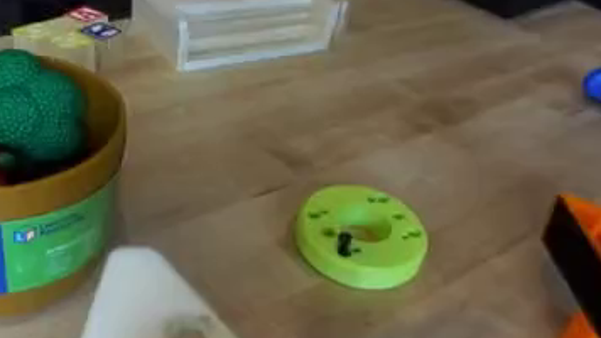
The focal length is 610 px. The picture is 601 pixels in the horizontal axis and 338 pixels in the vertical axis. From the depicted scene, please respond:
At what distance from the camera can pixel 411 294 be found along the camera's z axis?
0.41m

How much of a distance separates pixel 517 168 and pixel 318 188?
7.77 inches

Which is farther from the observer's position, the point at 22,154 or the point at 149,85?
the point at 149,85

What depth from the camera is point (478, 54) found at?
2.519 ft

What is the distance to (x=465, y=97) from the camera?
2.177ft

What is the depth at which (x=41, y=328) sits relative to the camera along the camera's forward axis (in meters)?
0.33

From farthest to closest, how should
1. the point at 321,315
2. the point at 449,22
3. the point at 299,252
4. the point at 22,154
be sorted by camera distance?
1. the point at 449,22
2. the point at 299,252
3. the point at 321,315
4. the point at 22,154

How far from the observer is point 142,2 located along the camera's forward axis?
2.076ft

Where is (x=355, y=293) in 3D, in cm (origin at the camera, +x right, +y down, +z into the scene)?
(3.5, 8.0, 39.7)

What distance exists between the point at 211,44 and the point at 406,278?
0.33 meters

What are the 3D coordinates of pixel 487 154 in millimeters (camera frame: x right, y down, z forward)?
(170, -13, 574)

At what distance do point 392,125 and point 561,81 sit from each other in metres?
0.27

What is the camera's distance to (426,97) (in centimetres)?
64.8

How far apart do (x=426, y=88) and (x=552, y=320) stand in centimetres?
31.5

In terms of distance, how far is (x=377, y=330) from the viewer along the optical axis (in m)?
0.38

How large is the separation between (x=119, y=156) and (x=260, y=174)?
0.567 feet

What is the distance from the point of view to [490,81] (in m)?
0.71

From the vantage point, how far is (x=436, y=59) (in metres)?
0.73

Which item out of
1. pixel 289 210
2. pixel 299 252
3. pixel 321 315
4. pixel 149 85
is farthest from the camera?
pixel 149 85

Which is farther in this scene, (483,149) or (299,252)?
(483,149)

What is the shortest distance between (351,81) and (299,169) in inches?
7.16

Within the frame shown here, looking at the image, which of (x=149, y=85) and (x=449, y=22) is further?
(x=449, y=22)

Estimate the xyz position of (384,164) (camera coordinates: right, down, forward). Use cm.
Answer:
(7.1, -0.3, 52.8)
